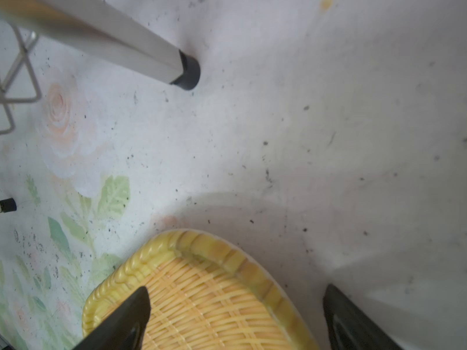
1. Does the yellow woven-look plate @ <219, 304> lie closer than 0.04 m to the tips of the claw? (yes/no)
Yes.
